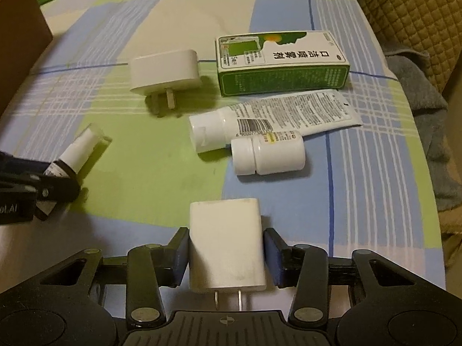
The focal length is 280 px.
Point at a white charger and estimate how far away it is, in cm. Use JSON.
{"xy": [225, 245], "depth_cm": 13.0}
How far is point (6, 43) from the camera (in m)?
0.247
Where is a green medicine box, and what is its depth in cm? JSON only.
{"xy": [279, 66], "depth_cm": 21.5}
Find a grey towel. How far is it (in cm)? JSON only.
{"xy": [425, 111], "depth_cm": 49.7}
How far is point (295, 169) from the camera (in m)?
0.184
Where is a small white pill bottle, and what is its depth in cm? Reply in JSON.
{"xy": [266, 156], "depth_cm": 17.7}
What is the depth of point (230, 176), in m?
0.198
